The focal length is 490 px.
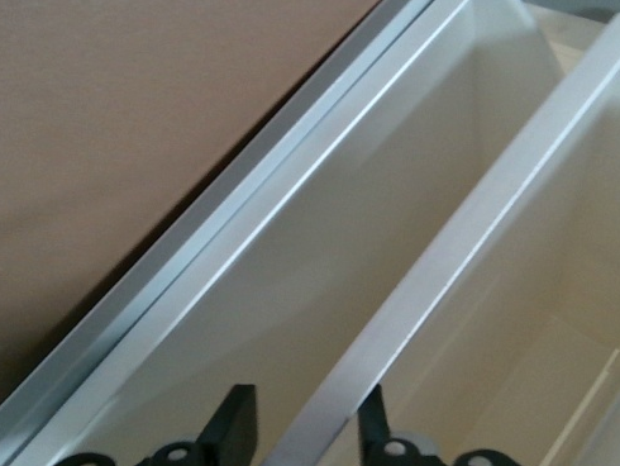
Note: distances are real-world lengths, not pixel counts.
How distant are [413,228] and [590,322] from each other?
0.203 meters

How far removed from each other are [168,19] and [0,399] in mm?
134

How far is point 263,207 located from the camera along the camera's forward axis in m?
0.171

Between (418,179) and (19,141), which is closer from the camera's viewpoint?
(19,141)

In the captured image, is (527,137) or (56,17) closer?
(56,17)

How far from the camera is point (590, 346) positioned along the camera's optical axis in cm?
37.8

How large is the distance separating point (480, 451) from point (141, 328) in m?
0.112

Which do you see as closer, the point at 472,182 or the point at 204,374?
the point at 204,374

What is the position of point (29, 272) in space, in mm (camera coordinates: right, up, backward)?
(-83, -12, -150)

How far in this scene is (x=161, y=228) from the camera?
176mm

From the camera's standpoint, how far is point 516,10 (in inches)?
7.27

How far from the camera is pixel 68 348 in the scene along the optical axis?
0.166 metres

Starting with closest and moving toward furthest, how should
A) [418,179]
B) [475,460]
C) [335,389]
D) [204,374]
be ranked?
1. [475,460]
2. [335,389]
3. [204,374]
4. [418,179]

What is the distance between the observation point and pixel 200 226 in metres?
0.169

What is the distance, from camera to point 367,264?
0.796 feet

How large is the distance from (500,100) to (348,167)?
9.2cm

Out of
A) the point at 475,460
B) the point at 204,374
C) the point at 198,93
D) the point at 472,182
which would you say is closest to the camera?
the point at 475,460

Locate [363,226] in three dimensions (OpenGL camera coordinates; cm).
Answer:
(2.5, 0.3, -22.3)

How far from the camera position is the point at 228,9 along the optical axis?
148 millimetres

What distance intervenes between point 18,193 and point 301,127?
0.297 ft

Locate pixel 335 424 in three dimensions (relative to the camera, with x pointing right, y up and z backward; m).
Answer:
(0.007, -0.052, -0.133)

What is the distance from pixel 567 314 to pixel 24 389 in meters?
0.367

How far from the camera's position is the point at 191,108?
0.158 meters
